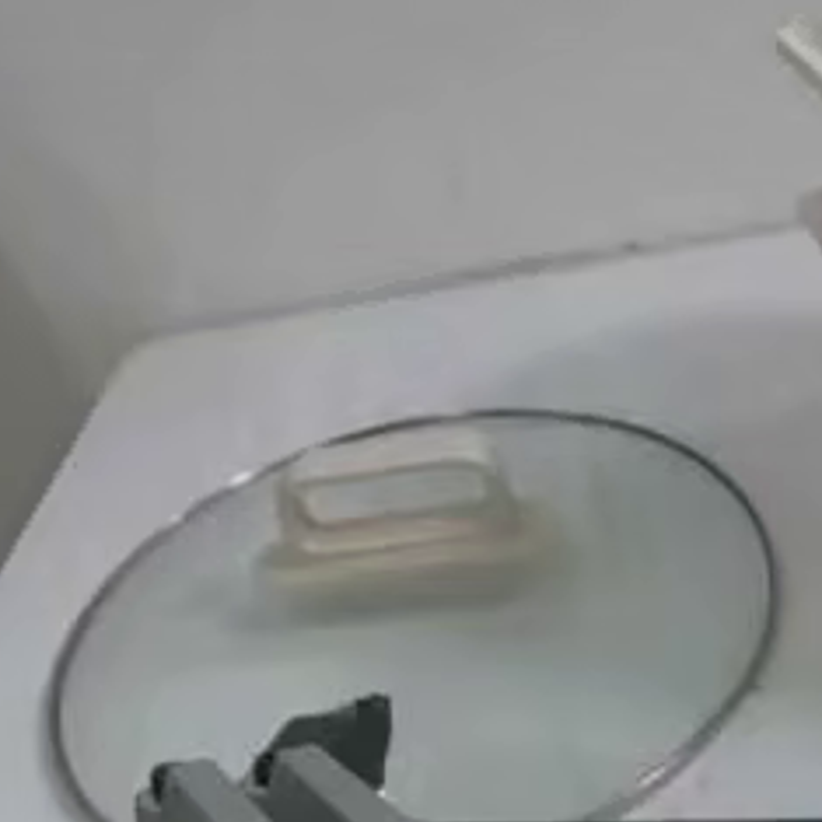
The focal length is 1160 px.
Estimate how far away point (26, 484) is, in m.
0.812
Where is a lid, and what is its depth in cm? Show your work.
Pixel: (494, 564)
Endpoints: (67, 641), (776, 601)
Size in pixels = sqrt((776 - 67)**2 + (641 - 601)**2) = 710 px
Real size ~ 28.4 cm
Distance from the camera = focal length * real size / size in pixels = 1160 * 28.4 / 710 = 46.4 cm
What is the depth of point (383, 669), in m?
0.426
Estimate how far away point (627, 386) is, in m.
0.595
